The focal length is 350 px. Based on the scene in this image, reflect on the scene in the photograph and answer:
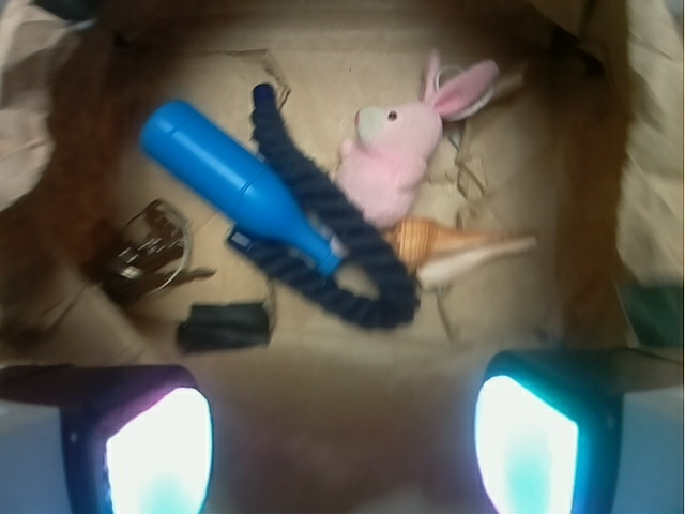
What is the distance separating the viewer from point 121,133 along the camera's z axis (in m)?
0.188

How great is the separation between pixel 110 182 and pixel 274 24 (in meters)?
0.125

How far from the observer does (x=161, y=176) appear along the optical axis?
19.4 centimetres

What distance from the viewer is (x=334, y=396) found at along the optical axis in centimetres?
18.6

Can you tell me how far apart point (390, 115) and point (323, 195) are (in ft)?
0.158

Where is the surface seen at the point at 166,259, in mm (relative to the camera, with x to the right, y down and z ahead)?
(-89, -1, 195)

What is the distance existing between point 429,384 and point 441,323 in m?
0.033

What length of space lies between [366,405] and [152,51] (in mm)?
228

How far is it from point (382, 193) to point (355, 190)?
0.041ft

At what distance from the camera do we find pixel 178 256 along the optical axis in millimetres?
195

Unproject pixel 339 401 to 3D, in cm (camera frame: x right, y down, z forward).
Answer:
(0.8, 7.3, 18.5)

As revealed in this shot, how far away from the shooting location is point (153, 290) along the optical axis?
0.646 feet

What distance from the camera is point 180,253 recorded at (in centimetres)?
19.5

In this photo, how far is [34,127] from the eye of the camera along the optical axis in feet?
0.354

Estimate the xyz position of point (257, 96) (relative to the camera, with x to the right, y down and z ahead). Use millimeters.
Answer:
(-35, -86, 181)

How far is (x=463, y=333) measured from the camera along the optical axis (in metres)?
0.184

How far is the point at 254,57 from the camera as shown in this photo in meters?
0.190

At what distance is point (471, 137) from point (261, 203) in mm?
114
